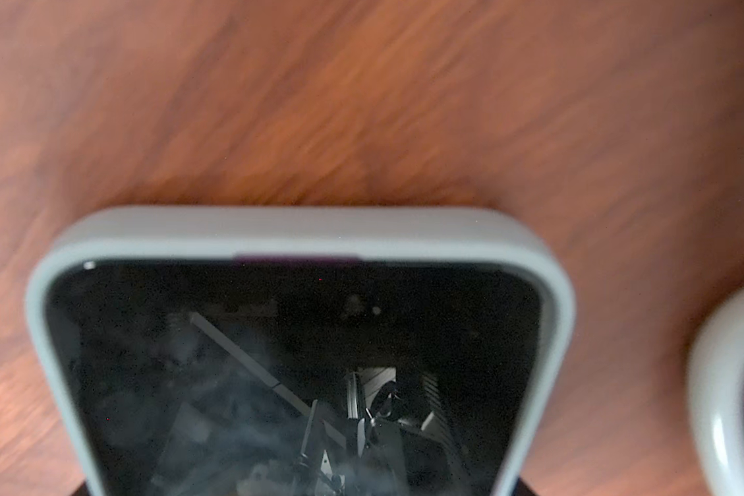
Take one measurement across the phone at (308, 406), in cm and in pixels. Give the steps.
Actual size ≈ 7.2 cm
Edge pixels: (58, 406), (542, 406)
Size in the image = 542 − 58 = 484 px
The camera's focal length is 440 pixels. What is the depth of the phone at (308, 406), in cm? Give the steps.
Distance from the camera = focal length × actual size / size in the image = 440 × 7.2 / 484 = 6.5 cm
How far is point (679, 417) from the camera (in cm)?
8.6
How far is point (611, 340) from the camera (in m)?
0.077
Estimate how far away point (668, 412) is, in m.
0.086
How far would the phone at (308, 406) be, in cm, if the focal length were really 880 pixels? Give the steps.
Distance from the camera = focal length × actual size / size in the image = 880 × 7.2 / 484 = 13.1 cm
